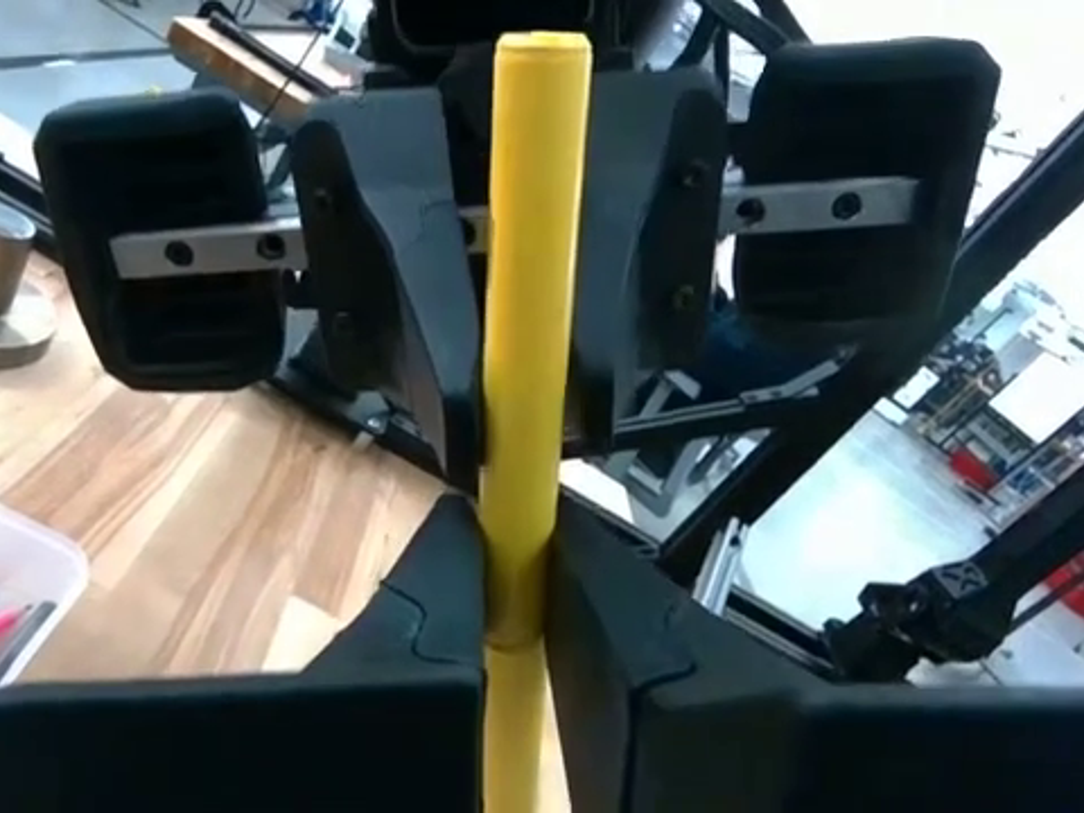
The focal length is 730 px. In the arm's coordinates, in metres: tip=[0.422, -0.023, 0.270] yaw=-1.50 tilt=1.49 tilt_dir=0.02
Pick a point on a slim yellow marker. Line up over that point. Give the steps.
Slim yellow marker: at (538, 339)
Where the gripper would land: below the image
Gap right in the image ≈ -0.021 m
Gap up in the image ≈ -0.013 m (as if seen from straight overhead; perspective puts the point's pixel above the landing spot)
Image right, in the arm's axes = (cos(yaw), sin(yaw)) = (cos(-1.50), sin(-1.50)) = (0.071, -0.997)
Image up, in the arm's axes = (-sin(yaw), cos(yaw)) = (0.997, 0.071)
Move = gap right × image right + gap up × image up = -0.021 × (0.071, -0.997) + (-0.013) × (0.997, 0.071) = (-0.014, 0.020) m
Target = tip + move = (0.422, -0.023) + (-0.014, 0.020) = (0.408, -0.003) m
Distance to move = √((-0.014)² + 0.020²) = 0.024 m
Lined up before moving (within 0.02 m)? 0.024 ≥ 0.02, so no
